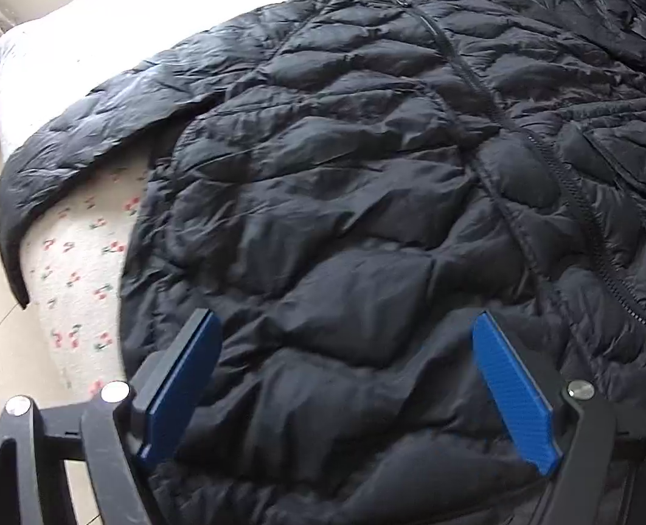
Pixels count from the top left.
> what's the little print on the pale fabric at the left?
small red cherries
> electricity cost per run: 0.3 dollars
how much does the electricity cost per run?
0.3 dollars
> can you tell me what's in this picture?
a black quilted jacket is laid out over pale cherry-print fabric, with two blue-padded gripper fingers in front of it.
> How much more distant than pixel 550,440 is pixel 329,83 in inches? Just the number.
9.7
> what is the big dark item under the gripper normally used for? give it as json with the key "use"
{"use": "wearing to keep warm"}
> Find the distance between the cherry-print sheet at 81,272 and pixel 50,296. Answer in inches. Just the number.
1.6
